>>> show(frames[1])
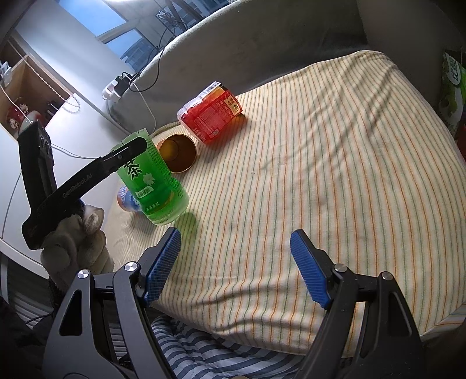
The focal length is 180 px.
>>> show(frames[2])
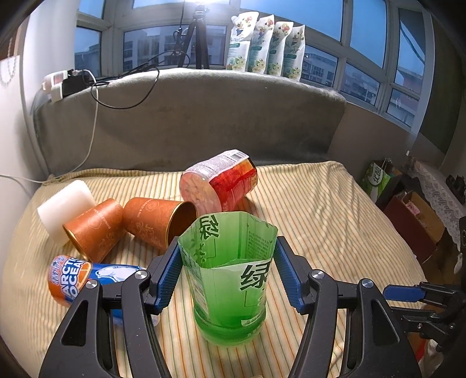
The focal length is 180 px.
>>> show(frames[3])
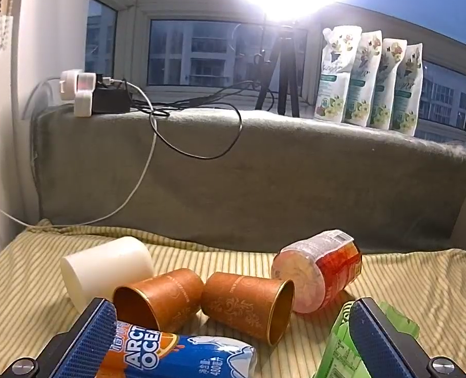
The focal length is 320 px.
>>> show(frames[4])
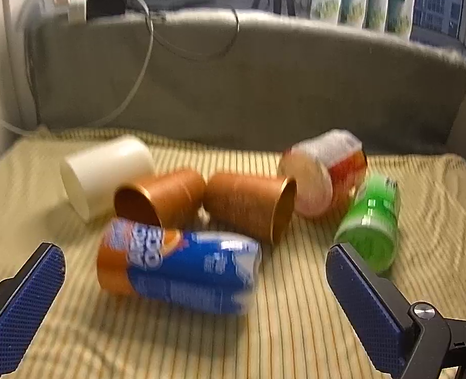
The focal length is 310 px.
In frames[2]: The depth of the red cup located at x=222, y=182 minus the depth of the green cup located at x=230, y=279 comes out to 13.3 centimeters.
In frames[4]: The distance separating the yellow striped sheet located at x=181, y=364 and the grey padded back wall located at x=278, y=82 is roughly 41.4 centimeters.
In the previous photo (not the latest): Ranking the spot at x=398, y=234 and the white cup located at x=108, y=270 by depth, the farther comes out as the spot at x=398, y=234.
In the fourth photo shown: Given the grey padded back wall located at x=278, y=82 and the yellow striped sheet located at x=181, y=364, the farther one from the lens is the grey padded back wall.
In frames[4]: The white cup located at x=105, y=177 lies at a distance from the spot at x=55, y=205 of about 9.6 centimeters.
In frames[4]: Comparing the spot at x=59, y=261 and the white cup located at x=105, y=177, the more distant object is the white cup located at x=105, y=177.
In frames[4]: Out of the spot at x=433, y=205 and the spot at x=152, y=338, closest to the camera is the spot at x=152, y=338.
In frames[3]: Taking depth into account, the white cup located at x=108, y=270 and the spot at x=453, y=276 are 51.1 centimeters apart.
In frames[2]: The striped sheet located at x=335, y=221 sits 27.8 centimeters from the camera.
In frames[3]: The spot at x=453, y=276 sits 41.3 centimeters from the camera.
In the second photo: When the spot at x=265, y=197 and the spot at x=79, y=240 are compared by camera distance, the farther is the spot at x=265, y=197.
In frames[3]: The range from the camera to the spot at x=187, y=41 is 116.1 centimeters.
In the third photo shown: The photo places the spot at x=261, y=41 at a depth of 116.2 centimeters.
